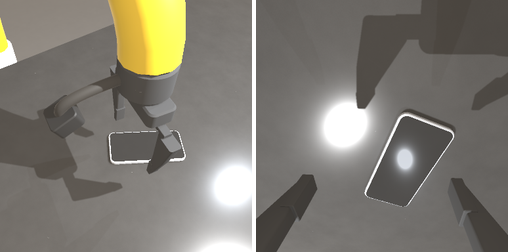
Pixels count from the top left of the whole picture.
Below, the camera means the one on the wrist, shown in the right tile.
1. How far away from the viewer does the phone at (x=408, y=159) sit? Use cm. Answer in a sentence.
In camera coordinates, the phone at (x=408, y=159) has a depth of 20.1 centimeters.
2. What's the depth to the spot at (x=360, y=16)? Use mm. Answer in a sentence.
Measured from the camera, the spot at (x=360, y=16) is 143 millimeters away.
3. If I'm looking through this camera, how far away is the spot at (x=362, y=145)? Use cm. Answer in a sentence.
The estimated depth of the spot at (x=362, y=145) from the camera is 20.7 centimeters.
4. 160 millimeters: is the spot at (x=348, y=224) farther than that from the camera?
yes
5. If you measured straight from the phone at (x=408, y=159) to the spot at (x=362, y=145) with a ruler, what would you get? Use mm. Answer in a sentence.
The distance separating the phone at (x=408, y=159) and the spot at (x=362, y=145) is roughly 61 millimeters.
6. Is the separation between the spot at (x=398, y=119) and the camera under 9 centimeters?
no
